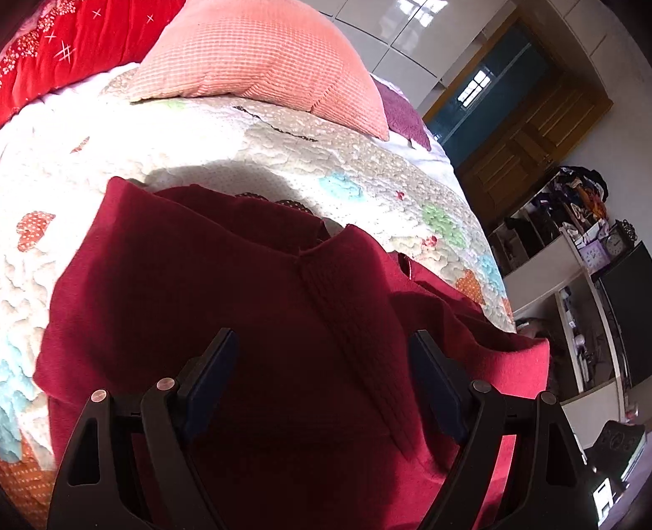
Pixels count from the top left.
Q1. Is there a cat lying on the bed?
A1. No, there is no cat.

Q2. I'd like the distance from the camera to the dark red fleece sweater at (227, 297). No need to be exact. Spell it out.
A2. fourteen centimetres

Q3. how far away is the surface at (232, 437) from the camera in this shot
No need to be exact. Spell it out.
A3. nine centimetres

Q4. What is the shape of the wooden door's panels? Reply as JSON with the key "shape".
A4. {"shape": "rectangular"}

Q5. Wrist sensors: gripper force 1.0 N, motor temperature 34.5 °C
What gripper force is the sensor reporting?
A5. The gripper force is 1.0 N.

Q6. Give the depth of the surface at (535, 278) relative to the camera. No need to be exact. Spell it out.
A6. one hundred eighteen centimetres

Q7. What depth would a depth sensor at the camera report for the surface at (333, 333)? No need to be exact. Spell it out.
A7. fifteen centimetres

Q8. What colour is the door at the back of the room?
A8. The door is brown.

